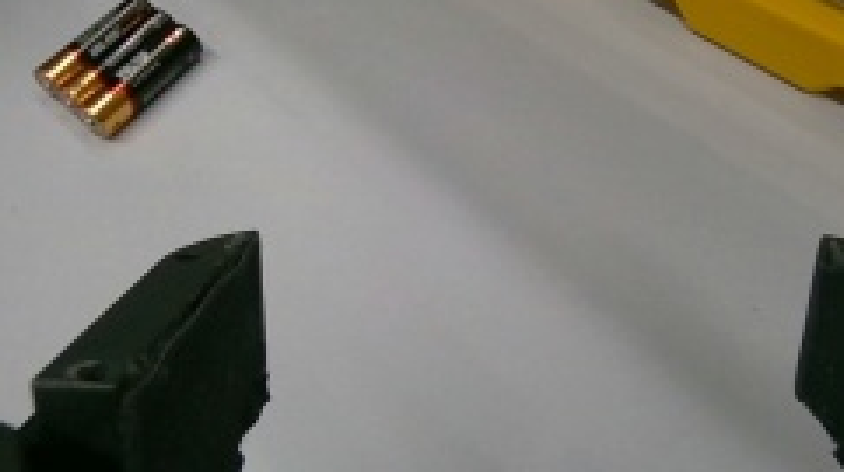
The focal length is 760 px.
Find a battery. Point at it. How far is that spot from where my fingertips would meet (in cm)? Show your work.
Where the fingertips would meet: at (518, 279), depth ≈ 11.2 cm
Battery: at (145, 75), depth ≈ 26.4 cm
Forward = object depth - fingertip depth = 26.4 - 11.2 = 15.2 cm
Right of the fingertips ≈ -11.7 cm
Down from the fingertips ≈ -6.0 cm
Total distance = √(forward² + right² + down²) = √(15.2² + (-11.7)² + (-6.0)²) = 20.1 cm
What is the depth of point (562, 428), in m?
0.19
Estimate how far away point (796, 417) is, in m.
0.18
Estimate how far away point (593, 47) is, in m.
0.27
